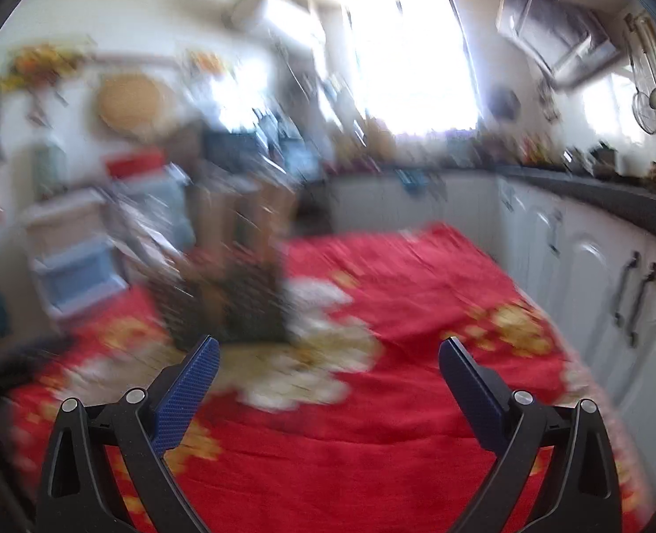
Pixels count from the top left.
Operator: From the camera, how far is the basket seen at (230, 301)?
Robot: roughly 28.6 cm
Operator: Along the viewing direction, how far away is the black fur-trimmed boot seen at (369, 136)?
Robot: I can't see the black fur-trimmed boot here.
